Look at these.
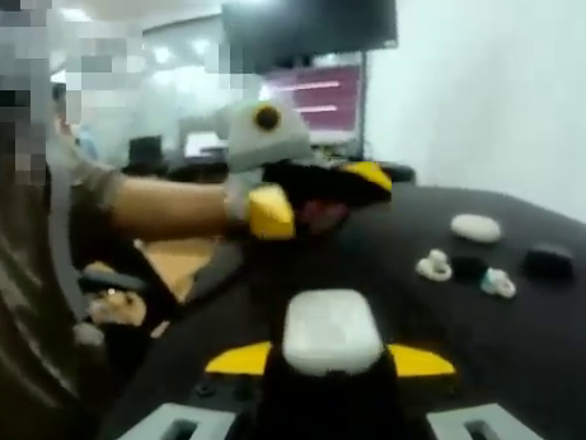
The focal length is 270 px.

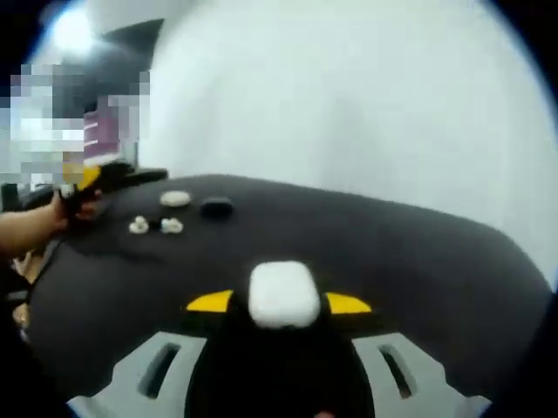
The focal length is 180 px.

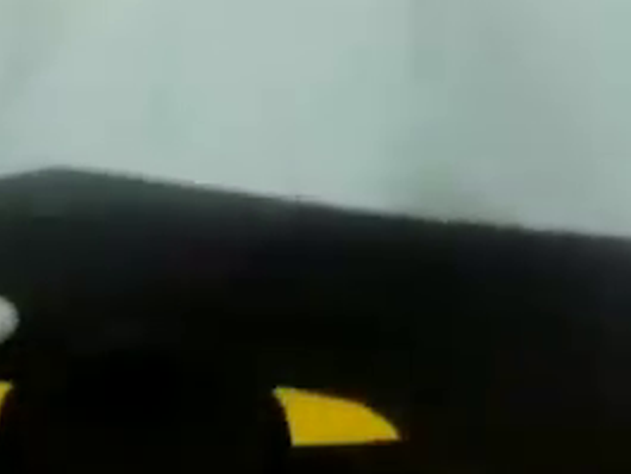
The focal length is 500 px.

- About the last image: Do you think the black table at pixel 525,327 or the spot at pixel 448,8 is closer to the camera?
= black table at pixel 525,327
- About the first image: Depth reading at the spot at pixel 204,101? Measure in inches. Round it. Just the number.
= 100
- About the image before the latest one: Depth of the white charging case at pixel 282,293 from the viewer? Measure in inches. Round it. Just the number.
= 4
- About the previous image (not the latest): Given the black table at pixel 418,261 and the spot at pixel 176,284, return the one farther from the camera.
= black table at pixel 418,261
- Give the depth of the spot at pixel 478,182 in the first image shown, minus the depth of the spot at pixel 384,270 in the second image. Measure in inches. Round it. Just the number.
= 24
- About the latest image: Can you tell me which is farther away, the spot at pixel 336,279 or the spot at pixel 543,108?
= spot at pixel 543,108
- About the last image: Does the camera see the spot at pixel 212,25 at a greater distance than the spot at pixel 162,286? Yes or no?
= Yes
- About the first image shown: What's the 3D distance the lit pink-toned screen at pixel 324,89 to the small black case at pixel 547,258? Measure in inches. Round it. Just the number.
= 28
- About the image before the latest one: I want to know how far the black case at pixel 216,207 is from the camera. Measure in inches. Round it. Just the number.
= 11
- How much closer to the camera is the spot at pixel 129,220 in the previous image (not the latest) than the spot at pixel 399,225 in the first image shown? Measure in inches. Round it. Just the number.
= 4
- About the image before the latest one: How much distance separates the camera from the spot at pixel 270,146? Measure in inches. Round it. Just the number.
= 25
